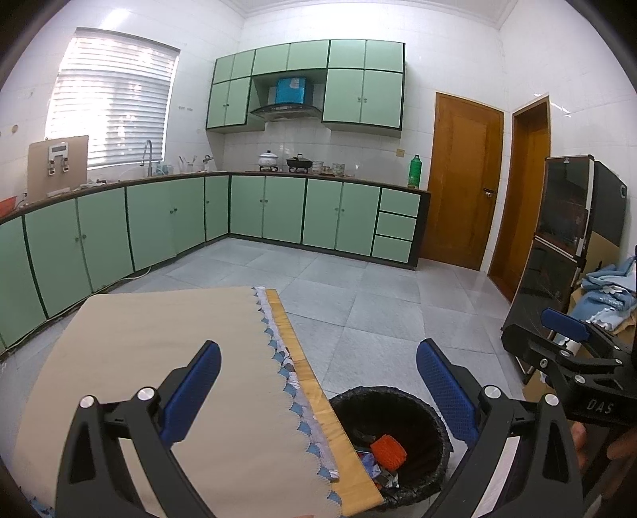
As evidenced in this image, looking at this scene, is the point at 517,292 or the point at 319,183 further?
the point at 319,183

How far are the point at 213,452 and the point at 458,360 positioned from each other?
1.260 m

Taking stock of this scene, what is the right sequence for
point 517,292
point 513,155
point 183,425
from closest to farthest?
point 183,425 < point 517,292 < point 513,155

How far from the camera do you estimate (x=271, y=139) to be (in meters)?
2.678

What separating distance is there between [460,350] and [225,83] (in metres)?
3.487

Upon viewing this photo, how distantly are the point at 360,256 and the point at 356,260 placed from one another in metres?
0.062

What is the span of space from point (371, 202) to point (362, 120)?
0.819 metres

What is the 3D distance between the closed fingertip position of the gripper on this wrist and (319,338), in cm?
114.6

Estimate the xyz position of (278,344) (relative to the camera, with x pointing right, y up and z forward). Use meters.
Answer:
(-0.073, -0.133, 0.428)

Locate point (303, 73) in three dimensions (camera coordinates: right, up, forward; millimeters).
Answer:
(-167, 2128, 1988)

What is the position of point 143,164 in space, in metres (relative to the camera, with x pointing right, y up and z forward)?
(-1.590, 0.968, 1.632)

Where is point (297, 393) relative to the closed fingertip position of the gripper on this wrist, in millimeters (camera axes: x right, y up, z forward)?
(-31, -146, 199)

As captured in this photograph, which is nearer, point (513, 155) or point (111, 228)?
point (111, 228)

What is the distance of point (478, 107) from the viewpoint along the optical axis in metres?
1.842

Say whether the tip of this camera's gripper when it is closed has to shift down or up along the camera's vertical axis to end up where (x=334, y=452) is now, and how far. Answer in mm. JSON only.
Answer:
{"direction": "down", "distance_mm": 199}

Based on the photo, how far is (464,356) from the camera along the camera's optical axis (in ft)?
3.668

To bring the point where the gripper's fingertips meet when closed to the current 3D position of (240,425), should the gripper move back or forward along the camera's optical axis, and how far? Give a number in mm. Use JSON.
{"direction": "forward", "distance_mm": 134}

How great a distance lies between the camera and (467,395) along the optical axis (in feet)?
0.224

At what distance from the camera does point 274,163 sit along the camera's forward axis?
251.5 cm

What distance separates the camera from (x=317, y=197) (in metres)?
2.278

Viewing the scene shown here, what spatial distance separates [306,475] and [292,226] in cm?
237.6

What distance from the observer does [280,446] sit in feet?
0.803

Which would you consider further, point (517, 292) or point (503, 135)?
point (503, 135)

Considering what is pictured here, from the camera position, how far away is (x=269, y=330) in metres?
0.458

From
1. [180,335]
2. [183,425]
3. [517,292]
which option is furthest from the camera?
[517,292]

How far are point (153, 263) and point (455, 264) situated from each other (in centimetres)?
314.1

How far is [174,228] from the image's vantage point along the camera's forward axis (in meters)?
1.869
